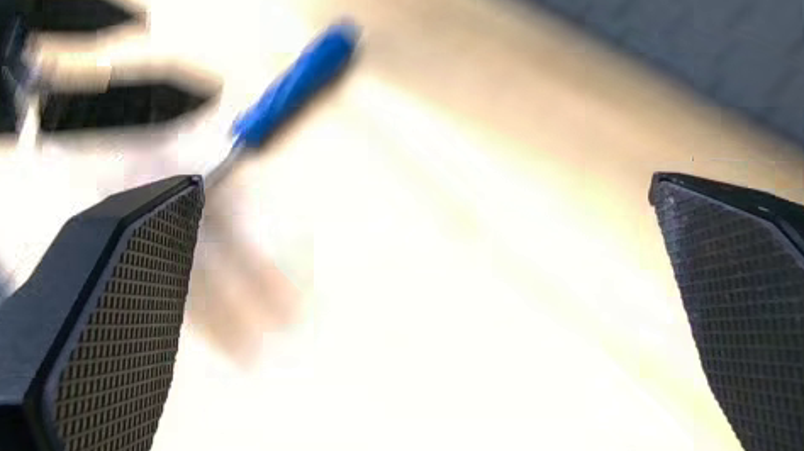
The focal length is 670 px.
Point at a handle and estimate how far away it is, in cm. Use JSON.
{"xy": [328, 53], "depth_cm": 36.1}
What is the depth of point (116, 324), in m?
0.07
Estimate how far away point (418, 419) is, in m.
0.26
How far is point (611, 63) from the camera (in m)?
0.35
